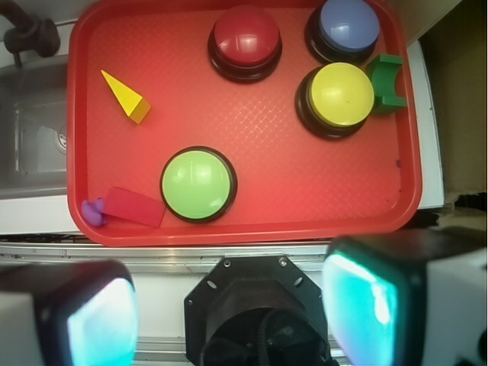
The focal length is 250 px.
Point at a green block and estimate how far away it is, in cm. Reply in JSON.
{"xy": [387, 82], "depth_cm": 27.8}
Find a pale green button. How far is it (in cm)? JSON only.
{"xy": [197, 184], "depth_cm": 25.7}
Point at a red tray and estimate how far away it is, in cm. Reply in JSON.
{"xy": [259, 213], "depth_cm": 28.8}
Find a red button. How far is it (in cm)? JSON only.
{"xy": [245, 37], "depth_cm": 25.8}
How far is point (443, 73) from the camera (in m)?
0.292
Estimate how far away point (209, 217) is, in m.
0.270
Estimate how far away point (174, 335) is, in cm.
28.4
